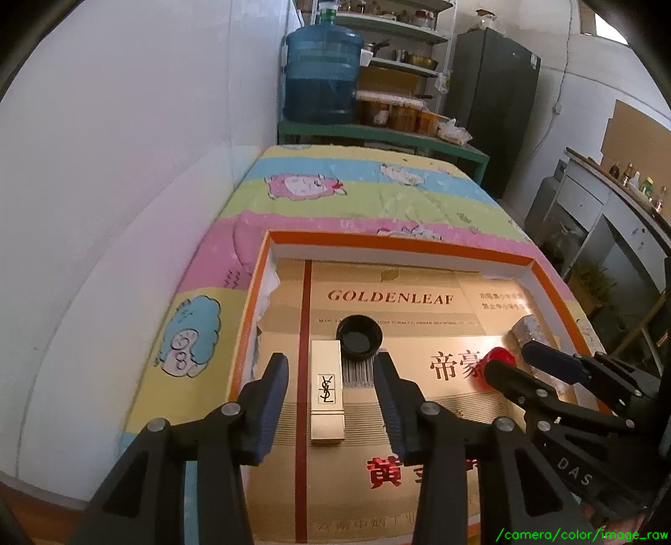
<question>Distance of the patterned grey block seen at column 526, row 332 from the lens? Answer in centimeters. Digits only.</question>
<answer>17.3</answer>
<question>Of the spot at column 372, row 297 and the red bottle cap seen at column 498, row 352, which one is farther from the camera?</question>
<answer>spot at column 372, row 297</answer>
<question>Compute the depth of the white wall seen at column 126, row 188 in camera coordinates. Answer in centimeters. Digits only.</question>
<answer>12.7</answer>
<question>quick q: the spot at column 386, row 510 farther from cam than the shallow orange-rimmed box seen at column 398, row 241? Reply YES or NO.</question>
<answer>NO</answer>
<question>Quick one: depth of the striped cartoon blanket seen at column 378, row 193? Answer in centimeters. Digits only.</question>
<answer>36.5</answer>
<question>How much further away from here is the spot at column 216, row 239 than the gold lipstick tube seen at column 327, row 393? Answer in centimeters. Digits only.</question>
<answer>12.6</answer>
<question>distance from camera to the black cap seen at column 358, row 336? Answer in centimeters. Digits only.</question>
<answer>16.8</answer>
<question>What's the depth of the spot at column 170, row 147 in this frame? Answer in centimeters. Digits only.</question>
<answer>17.2</answer>
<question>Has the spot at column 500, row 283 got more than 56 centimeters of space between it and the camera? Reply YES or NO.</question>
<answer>NO</answer>
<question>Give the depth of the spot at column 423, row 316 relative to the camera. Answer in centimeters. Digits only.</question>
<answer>19.7</answer>
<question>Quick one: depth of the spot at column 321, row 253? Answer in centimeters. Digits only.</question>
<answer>22.8</answer>
